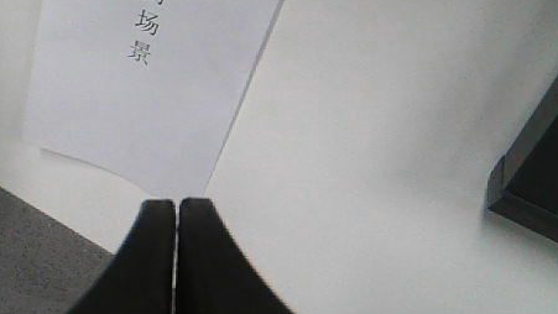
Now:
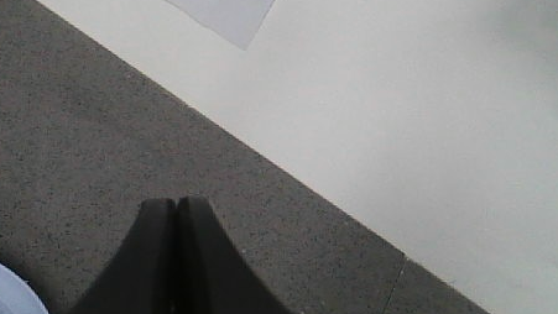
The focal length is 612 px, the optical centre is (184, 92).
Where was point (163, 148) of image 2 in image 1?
out of view
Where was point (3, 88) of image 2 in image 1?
out of view
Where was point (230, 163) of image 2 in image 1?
out of view
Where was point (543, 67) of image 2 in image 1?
[455, 214]
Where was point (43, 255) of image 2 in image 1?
out of view
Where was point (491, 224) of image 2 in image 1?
out of view
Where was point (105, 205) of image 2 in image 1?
out of view
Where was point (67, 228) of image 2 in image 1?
out of view
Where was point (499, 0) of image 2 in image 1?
[404, 158]
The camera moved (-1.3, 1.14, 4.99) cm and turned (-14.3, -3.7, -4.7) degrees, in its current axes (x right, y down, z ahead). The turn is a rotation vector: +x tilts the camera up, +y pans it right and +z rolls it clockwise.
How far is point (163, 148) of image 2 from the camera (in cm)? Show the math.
Match in image 1: out of view, so can't triangulate
Estimated depth ≈ 64.7 cm
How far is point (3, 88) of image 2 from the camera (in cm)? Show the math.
Match in image 1: out of view, so can't triangulate
Estimated depth ≈ 64.4 cm
